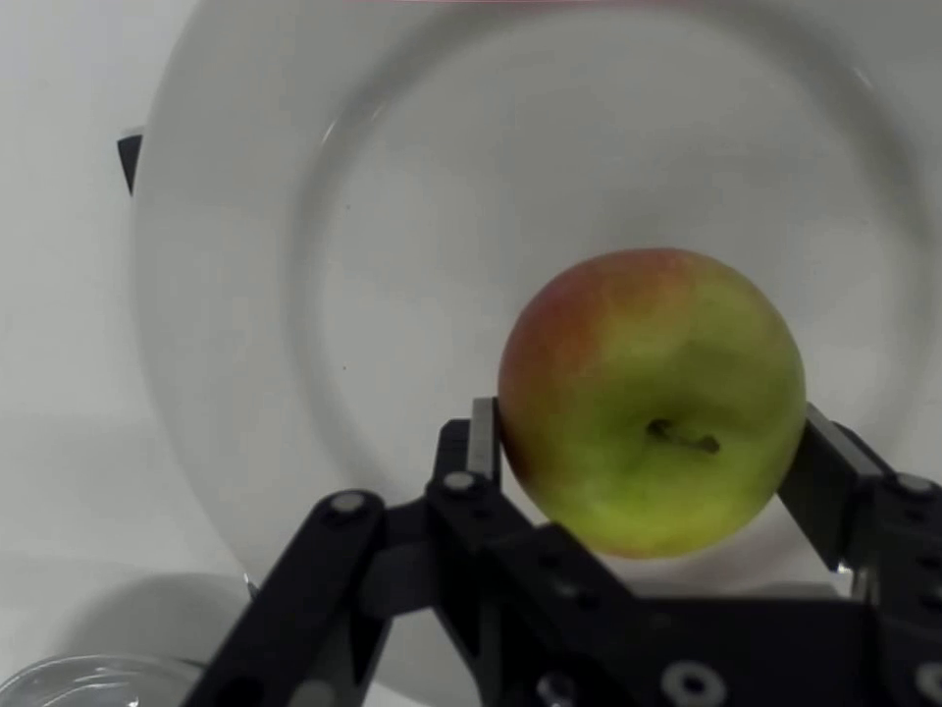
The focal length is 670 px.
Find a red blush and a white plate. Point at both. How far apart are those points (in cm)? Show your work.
Red blush: pixel (562, 330), depth ≈ 14.1 cm
White plate: pixel (227, 256), depth ≈ 19.4 cm
Difference in the image plane ≈ 9.5 cm
Depth difference = 19.4 − 14.1 = 5.3 cm
Total distance = √(difference in the image plane² + depth difference²) = √(9.5² + 5.3²) = 10.9 cm
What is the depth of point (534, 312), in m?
0.15
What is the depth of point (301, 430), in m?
0.20
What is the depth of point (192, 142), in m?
0.18
